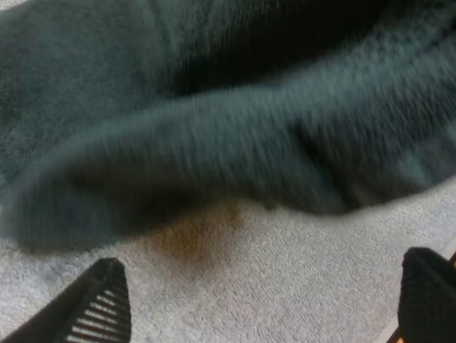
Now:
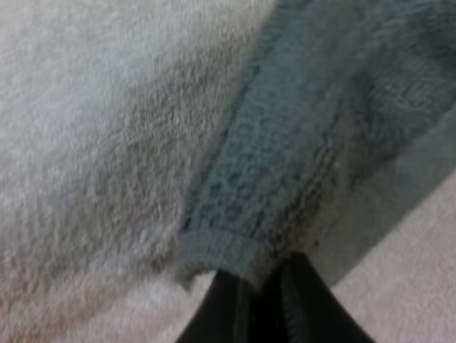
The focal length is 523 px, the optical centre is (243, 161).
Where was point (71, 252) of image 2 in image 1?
out of view
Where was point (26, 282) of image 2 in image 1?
out of view
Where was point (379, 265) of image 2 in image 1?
[287, 254]
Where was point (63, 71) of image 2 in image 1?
out of view
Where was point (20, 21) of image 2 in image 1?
out of view
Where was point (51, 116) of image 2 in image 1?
out of view
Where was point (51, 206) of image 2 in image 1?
out of view
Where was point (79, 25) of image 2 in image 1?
out of view
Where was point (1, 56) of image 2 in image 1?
out of view
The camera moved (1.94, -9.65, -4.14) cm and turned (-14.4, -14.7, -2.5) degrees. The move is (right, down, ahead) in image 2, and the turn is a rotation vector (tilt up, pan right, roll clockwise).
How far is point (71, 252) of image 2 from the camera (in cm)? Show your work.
Same point in image 1: out of view, so can't triangulate
Depth by eye ~ 32.8 cm
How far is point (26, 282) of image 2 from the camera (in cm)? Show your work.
Same point in image 1: out of view, so can't triangulate
Depth by eye ~ 31.8 cm
